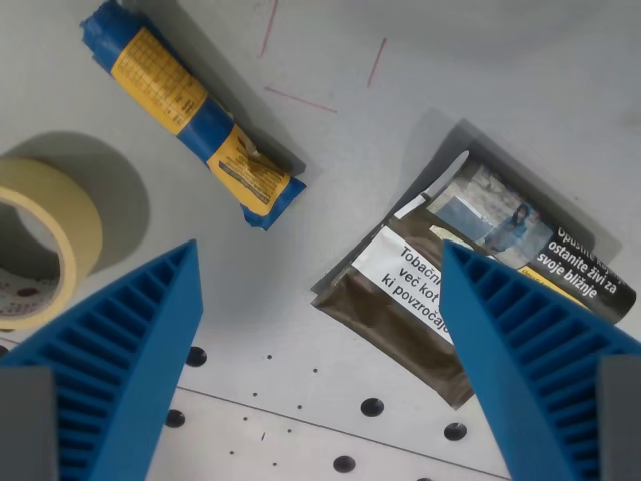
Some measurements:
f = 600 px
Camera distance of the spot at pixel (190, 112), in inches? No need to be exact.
13 inches
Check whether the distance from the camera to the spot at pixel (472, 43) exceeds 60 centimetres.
no
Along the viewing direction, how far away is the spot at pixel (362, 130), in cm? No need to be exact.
37 centimetres
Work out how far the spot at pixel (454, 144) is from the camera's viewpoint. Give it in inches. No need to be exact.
15 inches
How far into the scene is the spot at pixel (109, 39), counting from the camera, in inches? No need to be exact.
13 inches
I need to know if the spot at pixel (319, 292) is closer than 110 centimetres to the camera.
yes
